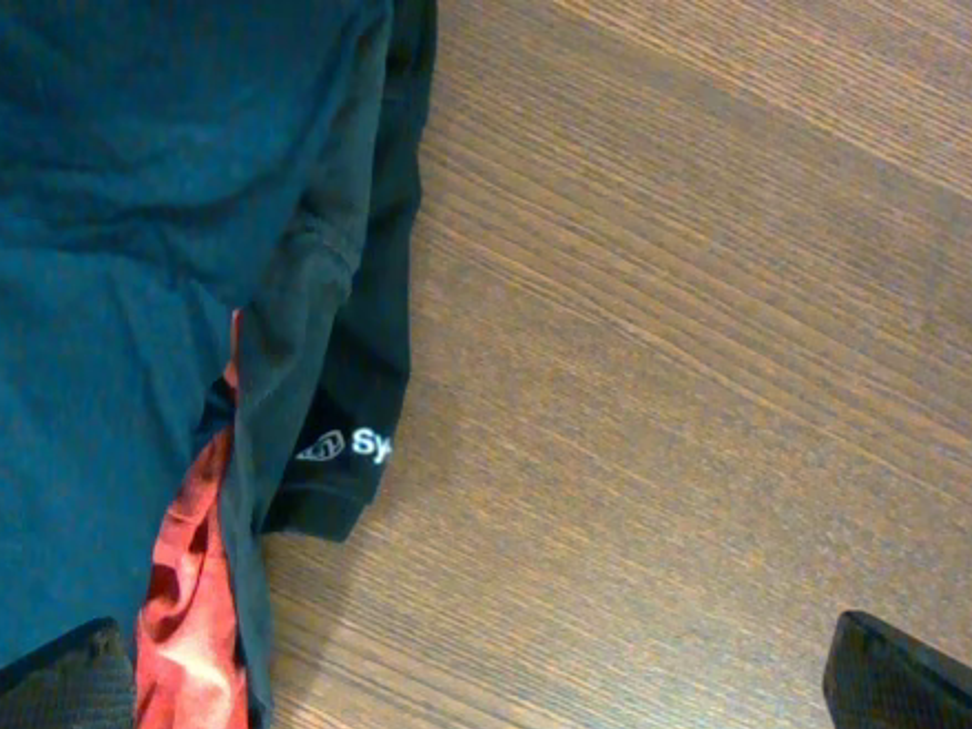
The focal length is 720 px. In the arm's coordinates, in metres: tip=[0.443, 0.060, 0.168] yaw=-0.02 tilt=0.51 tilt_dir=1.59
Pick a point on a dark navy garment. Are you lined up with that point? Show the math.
Dark navy garment: at (47, 156)
Spot straight below the gripper: (493, 514)
Offset right in the image ≈ -0.130 m
Offset up in the image ≈ 0.110 m
Image right, in the arm's axes = (cos(yaw), sin(yaw)) = (cos(-0.02), sin(-0.02)) = (1.000, -0.020)
Image up, in the arm's axes = (-sin(yaw), cos(yaw)) = (0.020, 1.000)
Move = offset right × image right + offset up × image up = -0.130 × (1.000, -0.020) + 0.110 × (0.020, 1.000) = (-0.128, 0.113) m
Goal = tip + move = (0.443, 0.060) + (-0.128, 0.113) = (0.315, 0.173) m
Length of the move = √((-0.128)² + 0.113²) = 0.171 m
Lined up (within 0.02 m)? 0.171 ≥ 0.02, so no
